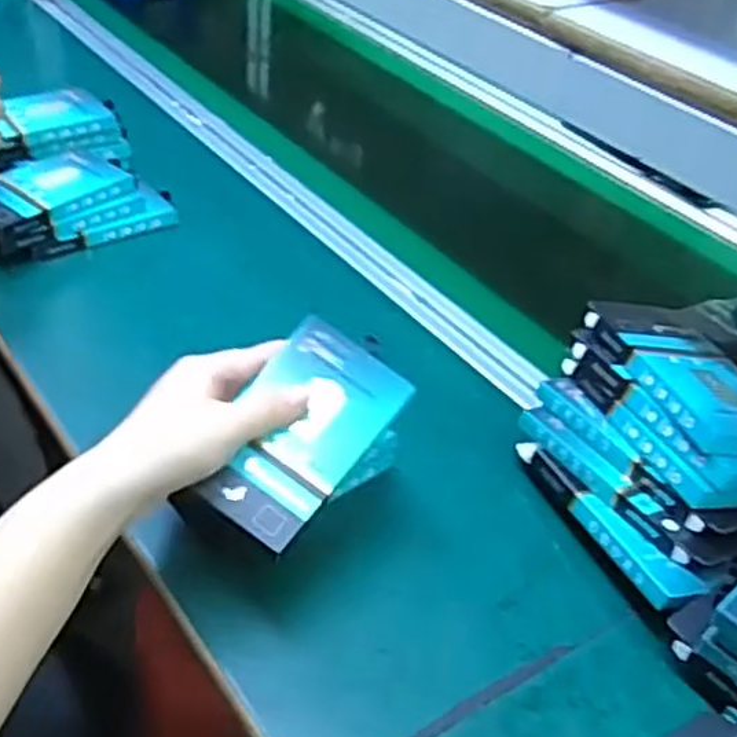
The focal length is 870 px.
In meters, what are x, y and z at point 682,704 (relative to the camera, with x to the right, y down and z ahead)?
(0.165, 0.179, 0.447)

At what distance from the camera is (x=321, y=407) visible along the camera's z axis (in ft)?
1.611

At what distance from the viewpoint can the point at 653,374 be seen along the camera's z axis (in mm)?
537

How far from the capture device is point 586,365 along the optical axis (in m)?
0.574

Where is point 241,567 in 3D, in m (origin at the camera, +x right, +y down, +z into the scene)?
(-0.075, 0.119, 0.496)

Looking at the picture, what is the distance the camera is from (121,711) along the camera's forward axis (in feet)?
2.438

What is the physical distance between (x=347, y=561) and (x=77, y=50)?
989mm

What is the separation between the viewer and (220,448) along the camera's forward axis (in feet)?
1.444

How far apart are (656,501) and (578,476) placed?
4.8 cm

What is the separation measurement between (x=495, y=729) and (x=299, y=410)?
19.6cm

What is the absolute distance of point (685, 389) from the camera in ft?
1.713

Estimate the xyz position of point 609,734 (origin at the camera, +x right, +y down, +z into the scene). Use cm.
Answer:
(12.2, 18.8, 42.9)

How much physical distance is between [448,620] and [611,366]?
193 millimetres

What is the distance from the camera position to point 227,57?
4.552 ft

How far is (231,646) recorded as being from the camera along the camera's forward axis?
1.492 feet

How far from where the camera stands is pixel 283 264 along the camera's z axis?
77.3cm

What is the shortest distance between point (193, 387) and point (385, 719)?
20.0 centimetres

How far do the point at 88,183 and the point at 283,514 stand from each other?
42.1 centimetres
